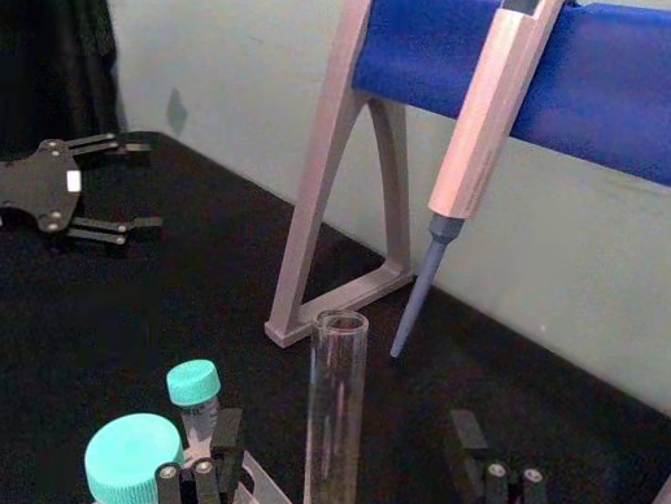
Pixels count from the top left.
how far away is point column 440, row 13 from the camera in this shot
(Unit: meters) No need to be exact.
0.30 m
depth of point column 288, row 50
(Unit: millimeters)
569 mm
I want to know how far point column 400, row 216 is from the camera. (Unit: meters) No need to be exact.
0.47 m
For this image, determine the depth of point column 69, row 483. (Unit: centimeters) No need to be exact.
31 cm
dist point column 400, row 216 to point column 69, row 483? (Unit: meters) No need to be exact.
0.33 m
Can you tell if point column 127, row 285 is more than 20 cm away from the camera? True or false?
True
